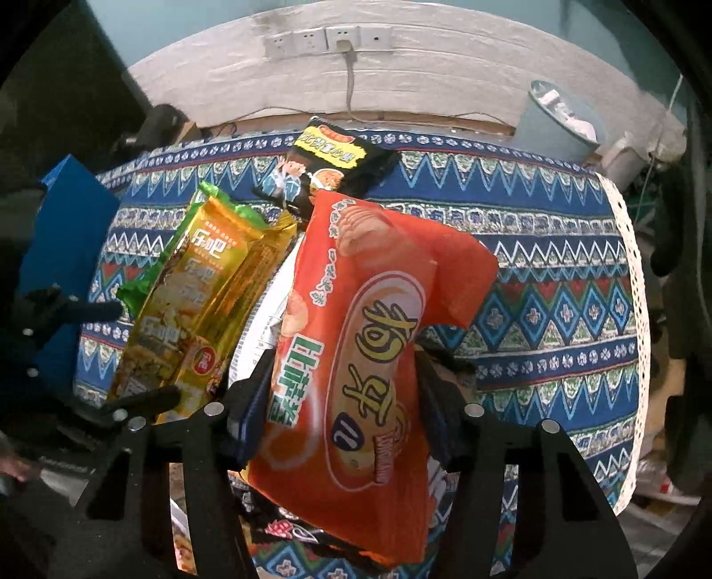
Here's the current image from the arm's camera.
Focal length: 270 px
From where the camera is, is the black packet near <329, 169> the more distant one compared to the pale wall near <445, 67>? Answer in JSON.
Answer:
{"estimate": false}
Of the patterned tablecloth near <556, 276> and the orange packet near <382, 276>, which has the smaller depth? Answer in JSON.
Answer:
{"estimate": "orange packet"}
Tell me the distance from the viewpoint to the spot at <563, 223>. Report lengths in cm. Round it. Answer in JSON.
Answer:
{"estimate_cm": 20}
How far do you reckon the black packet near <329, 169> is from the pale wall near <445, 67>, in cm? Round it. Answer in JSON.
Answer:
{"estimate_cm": 67}
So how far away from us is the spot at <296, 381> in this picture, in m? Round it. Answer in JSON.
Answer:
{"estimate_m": 0.09}
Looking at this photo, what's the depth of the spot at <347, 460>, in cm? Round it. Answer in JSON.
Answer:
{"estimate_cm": 8}
